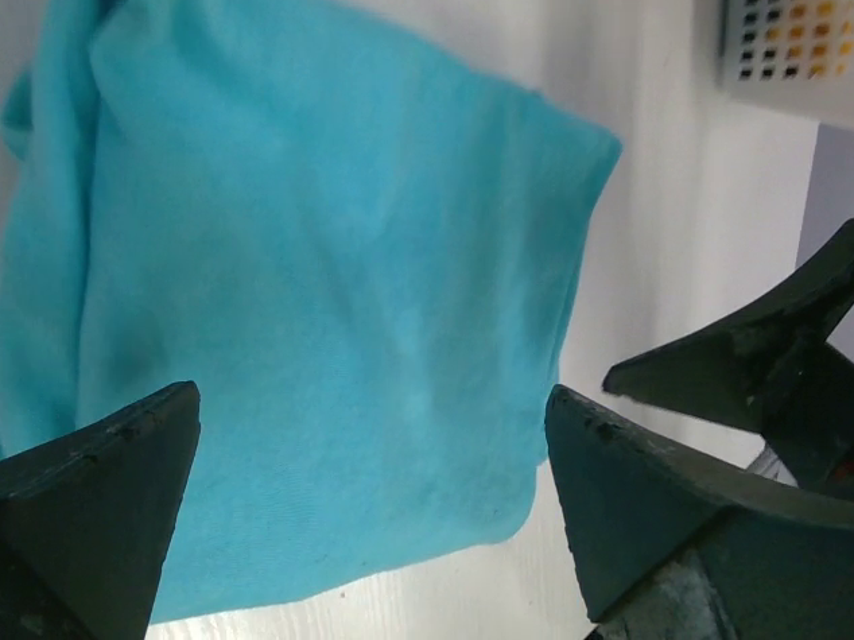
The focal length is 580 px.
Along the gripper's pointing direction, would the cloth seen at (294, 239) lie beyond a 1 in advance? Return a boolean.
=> True
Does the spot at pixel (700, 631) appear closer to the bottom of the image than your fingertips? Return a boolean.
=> True
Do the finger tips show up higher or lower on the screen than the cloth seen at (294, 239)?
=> Lower
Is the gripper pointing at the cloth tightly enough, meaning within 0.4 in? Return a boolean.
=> False
